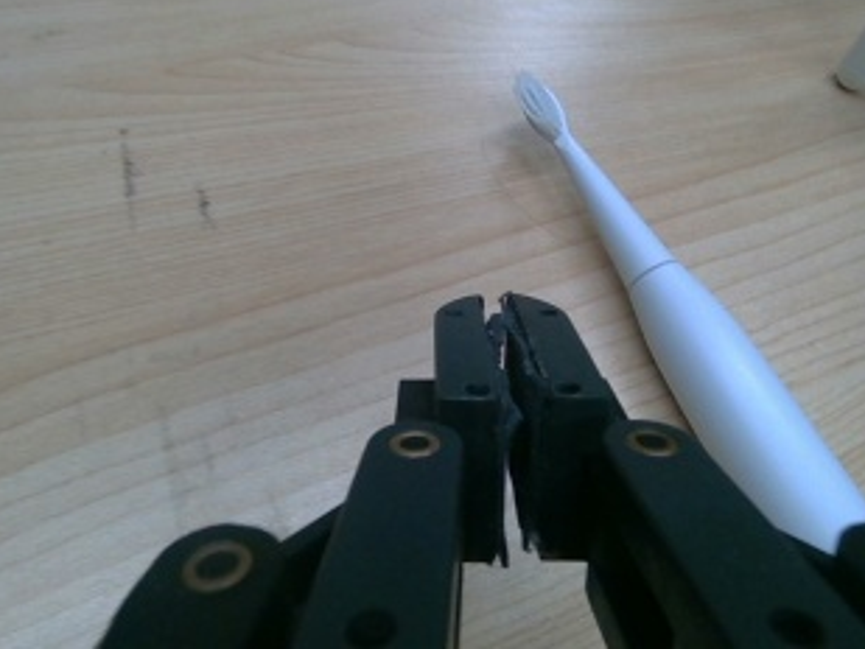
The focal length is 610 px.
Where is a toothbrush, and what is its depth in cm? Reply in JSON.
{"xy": [676, 325], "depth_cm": 16.5}
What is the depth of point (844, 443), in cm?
16.7
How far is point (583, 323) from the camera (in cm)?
17.9
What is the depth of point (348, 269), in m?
0.180
